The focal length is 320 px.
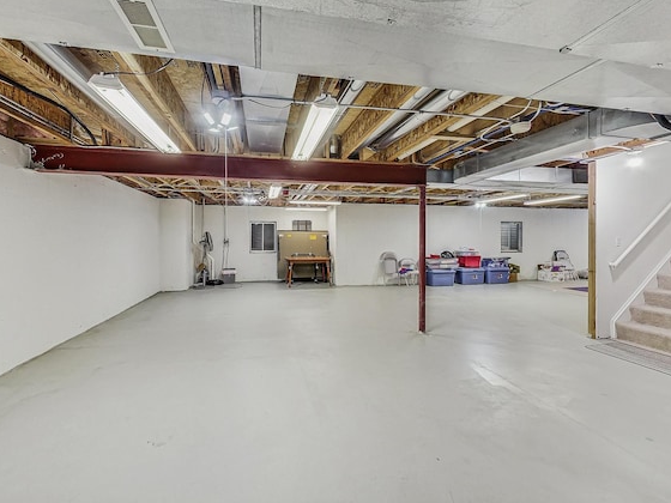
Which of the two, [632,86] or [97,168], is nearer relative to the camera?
[632,86]

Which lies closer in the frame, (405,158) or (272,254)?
(405,158)

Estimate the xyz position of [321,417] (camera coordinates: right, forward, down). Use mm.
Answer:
(-107, 2319, 1211)

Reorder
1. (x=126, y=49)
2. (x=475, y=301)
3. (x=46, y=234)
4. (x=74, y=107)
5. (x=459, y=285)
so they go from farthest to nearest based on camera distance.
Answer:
(x=459, y=285), (x=475, y=301), (x=46, y=234), (x=74, y=107), (x=126, y=49)

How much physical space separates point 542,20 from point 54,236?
190 inches

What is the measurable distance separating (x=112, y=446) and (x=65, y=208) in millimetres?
3284

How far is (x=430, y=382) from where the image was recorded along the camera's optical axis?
9.63 feet

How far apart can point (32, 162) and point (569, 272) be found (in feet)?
41.4

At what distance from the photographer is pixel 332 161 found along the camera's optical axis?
4122mm

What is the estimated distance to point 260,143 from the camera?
4.12 meters

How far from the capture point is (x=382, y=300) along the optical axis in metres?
6.95

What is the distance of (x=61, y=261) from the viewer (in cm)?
377

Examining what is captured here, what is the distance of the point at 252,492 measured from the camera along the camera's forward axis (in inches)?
63.0

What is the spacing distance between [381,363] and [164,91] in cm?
315

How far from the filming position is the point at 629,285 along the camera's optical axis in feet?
14.3

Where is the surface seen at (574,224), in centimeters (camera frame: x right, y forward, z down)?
(770, 1072, -87)

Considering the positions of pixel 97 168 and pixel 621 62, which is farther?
pixel 97 168

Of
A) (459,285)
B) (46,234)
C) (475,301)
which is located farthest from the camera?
(459,285)

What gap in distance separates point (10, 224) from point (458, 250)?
9.61 m

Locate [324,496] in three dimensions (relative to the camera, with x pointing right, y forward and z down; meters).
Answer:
(-0.06, 1.60, 1.23)

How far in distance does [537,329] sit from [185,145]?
5.31 metres

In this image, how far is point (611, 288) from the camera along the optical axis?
4352 millimetres

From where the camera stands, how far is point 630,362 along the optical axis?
11.6 feet
